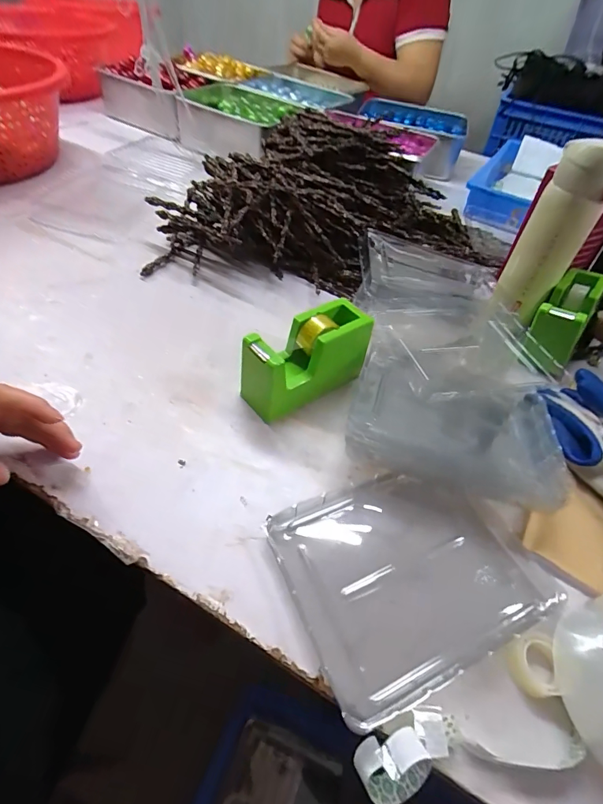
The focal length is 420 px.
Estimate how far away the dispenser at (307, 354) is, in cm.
42.0
